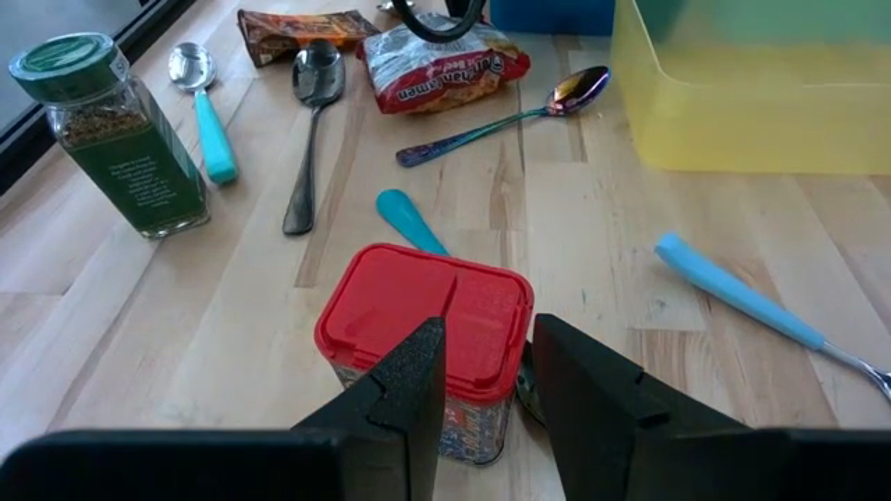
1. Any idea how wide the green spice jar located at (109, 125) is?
4.8 cm
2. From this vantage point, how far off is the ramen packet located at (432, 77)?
31.4 cm
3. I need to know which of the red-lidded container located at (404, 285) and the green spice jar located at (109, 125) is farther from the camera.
the green spice jar
